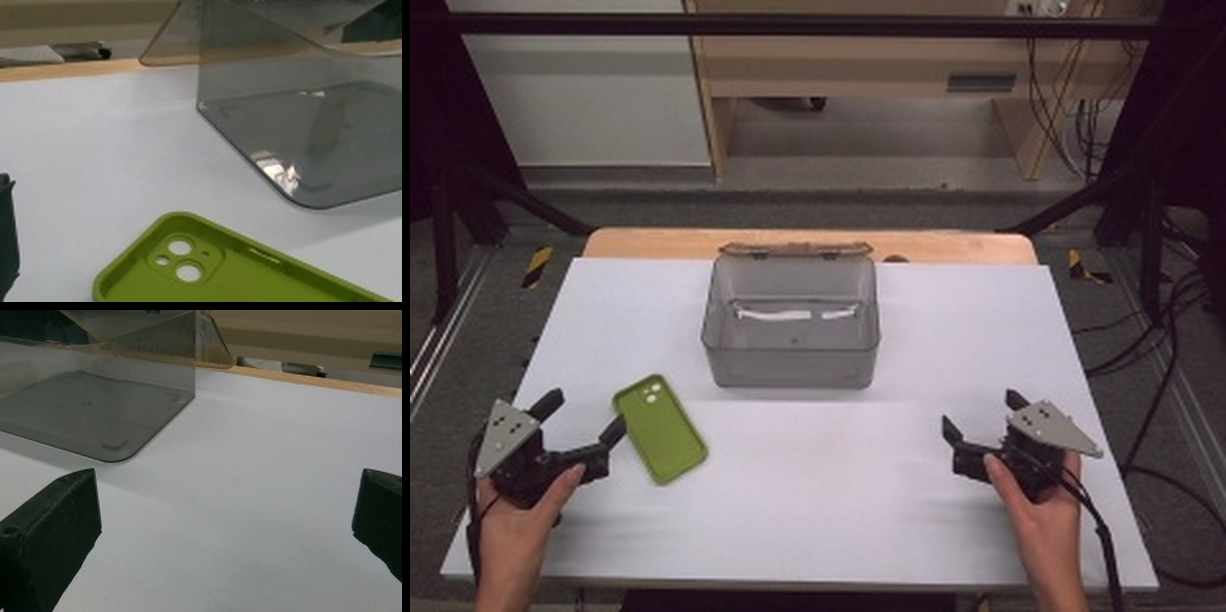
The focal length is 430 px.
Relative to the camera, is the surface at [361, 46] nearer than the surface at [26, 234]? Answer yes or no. No.
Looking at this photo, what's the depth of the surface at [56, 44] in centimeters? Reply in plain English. Looks like 140.7 centimetres.
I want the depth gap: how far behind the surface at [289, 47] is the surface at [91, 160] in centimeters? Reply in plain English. Roughly 5.0 centimetres.
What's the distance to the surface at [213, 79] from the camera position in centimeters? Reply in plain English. The surface at [213, 79] sits about 33.3 centimetres away.
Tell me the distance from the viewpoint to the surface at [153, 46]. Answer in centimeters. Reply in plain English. 43.5 centimetres.
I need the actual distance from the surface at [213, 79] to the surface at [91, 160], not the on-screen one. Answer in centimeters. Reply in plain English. Around 11.3 centimetres.
